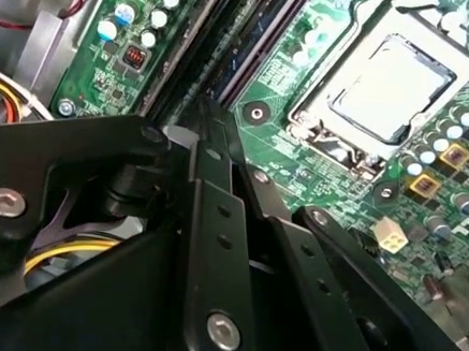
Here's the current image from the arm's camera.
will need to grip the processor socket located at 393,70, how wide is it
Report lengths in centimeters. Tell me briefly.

Roughly 5 cm.

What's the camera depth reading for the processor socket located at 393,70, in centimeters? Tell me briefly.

The processor socket located at 393,70 sits about 17 cm away.

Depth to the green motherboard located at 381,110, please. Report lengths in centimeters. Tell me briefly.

About 18 cm from the camera.

